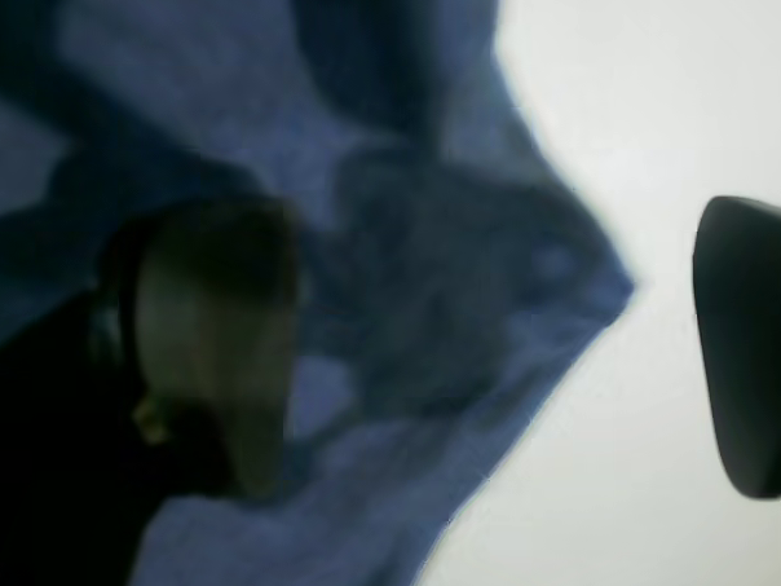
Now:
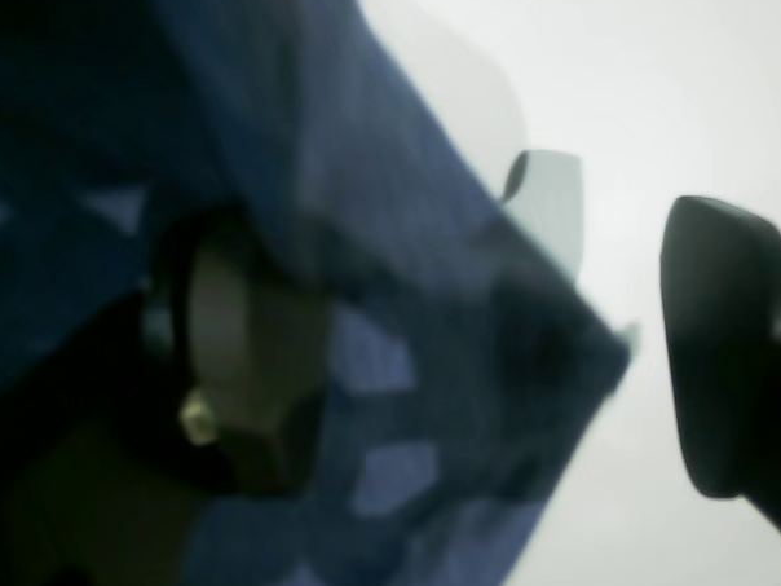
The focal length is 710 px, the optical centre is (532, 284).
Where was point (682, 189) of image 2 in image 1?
[682, 138]
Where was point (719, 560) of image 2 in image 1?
[644, 485]
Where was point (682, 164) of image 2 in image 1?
[687, 116]
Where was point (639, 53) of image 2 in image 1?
[674, 10]
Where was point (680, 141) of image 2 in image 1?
[690, 95]
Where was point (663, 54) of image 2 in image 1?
[692, 15]
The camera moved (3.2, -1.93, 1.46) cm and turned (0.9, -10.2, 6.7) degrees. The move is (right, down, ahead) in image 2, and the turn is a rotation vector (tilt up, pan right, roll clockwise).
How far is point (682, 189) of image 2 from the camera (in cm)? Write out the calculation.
Same point in image 1: (682, 138)
Lens distortion: small
With the camera's turn undone = (682, 138) rotated by (-0.9, 10.2, -6.7) degrees = (801, 117)
Disparity in x = 801 − 682 = 119 px
Pixels from centre = 801 − 532 = 269 px
Depth = (focal length × move right − pixels from centre × move ahead) ÷ disparity = (710 × 3.2 − 269 × 1.46) ÷ 119 = (2272 − 392.74) ÷ 119 = 1879.26 ÷ 119 = 15.8 cm
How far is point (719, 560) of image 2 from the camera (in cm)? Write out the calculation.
Same point in image 1: (644, 485)
Lens distortion: small
With the camera's turn undone = (644, 485) rotated by (-0.9, 10.2, -6.7) degrees = (804, 484)
Disparity in x = 804 − 719 = 85 px
Pixels from centre = 804 − 532 = 272 px
Depth = (focal length × move right − pixels from centre × move ahead) ÷ disparity = (710 × 3.2 − 272 × 1.46) ÷ 85 = (2272 − 397.12) ÷ 85 = 1874.88 ÷ 85 = 22.1 cm
